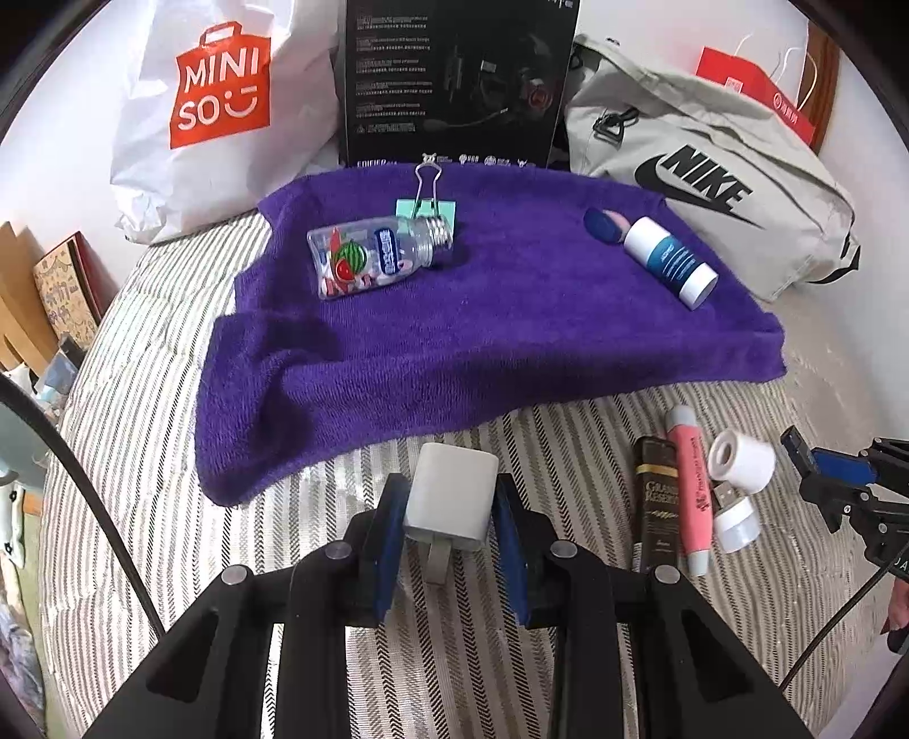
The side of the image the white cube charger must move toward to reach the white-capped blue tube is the right.
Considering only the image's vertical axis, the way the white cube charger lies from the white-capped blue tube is down.
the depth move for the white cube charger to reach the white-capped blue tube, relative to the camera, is farther
